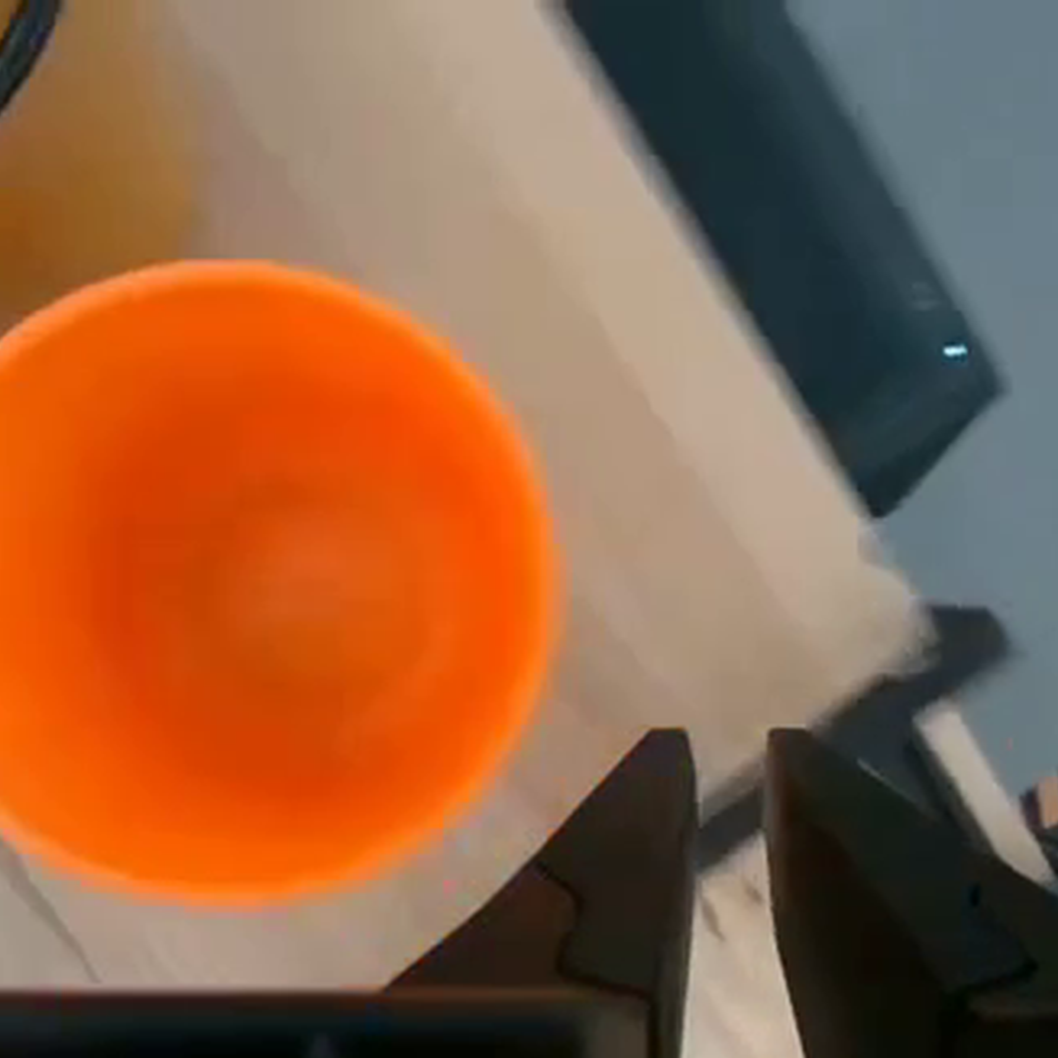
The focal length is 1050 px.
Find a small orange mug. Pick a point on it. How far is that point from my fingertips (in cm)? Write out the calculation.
Where the fingertips would meet: at (743, 771), depth ≈ 10.9 cm
Small orange mug: at (218, 580), depth ≈ 17.1 cm
Forward = object depth − fingertip depth = 17.1 − 10.9 = 6.2 cm
Right of the fingertips ≈ -8.0 cm
Down from the fingertips ≈ -2.0 cm
Distance = √(forward² + right² + down²) = √(6.2² + (-8.0)² + (-2.0)²) = 10.3 cm
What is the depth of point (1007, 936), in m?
0.065
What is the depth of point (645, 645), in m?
0.235
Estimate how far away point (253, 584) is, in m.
0.172
